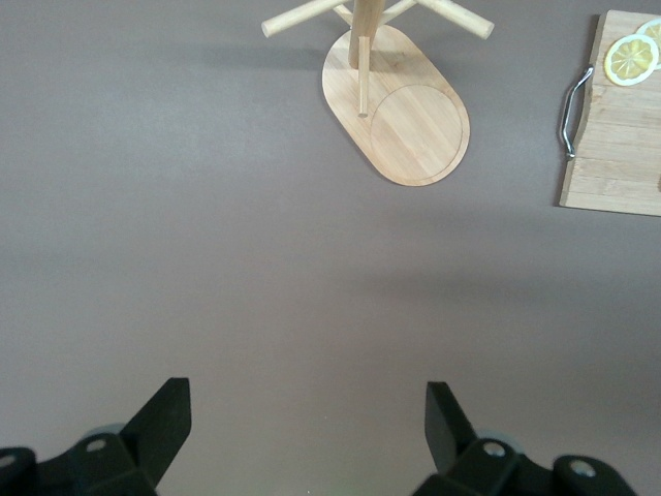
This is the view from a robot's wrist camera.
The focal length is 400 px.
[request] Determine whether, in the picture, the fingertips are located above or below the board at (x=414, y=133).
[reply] below
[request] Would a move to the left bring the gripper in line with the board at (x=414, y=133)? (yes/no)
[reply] no
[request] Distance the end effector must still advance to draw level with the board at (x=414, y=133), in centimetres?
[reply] around 37 cm
